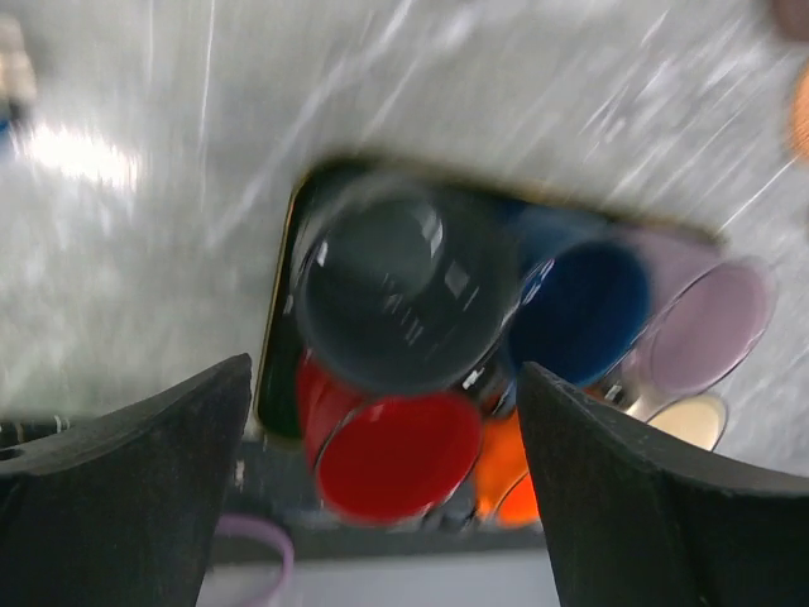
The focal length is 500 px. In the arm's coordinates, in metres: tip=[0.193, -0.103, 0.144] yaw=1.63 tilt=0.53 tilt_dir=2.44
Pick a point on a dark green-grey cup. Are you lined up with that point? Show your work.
Dark green-grey cup: pixel (398, 297)
Going straight down, the gripper lands at: (301, 230)
Gap right in the picture ≈ 0.045 m
Gap up in the picture ≈ -0.038 m
Picture right, in the arm's axes = (cos(yaw), sin(yaw)) = (cos(1.63), sin(1.63)) = (-0.059, 0.998)
Picture up, in the arm's axes = (-sin(yaw), cos(yaw)) = (-0.998, -0.059)
Move = gap right · picture right + gap up · picture up = 0.045 · (-0.059, 0.998) + (-0.038) · (-0.998, -0.059) = (0.035, 0.047) m
Goal = tip + move = (0.193, -0.103) + (0.035, 0.047) = (0.228, -0.056) m
Distance to move = √(0.035² + 0.047²) = 0.059 m
Lined up (within 0.02 m)? 0.059 ≥ 0.02, so no
